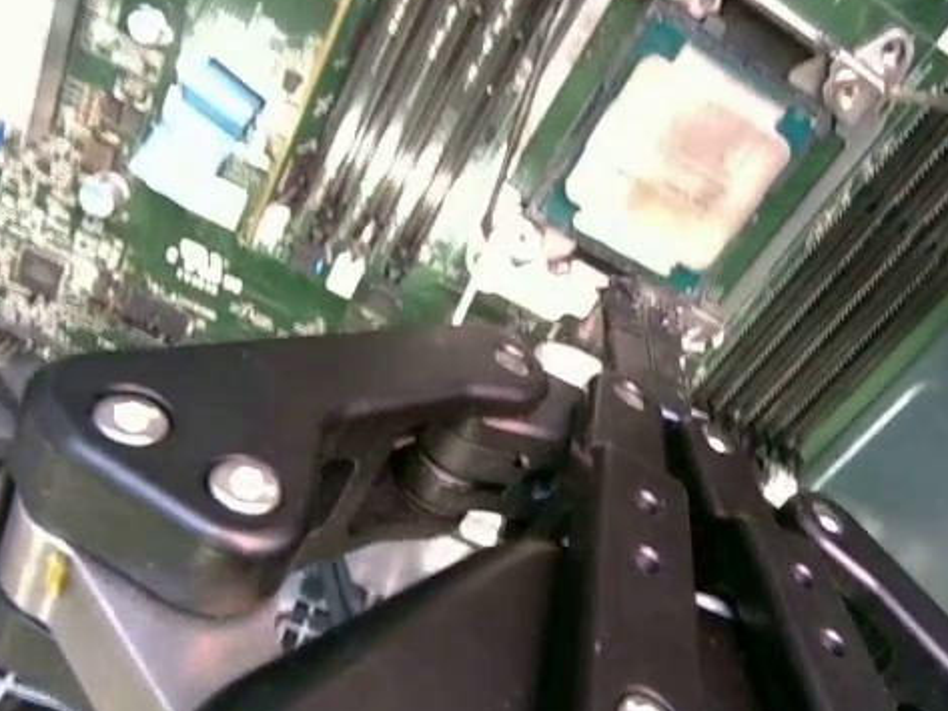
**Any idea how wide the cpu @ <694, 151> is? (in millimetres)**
43 millimetres

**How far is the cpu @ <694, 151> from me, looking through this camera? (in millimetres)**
185 millimetres

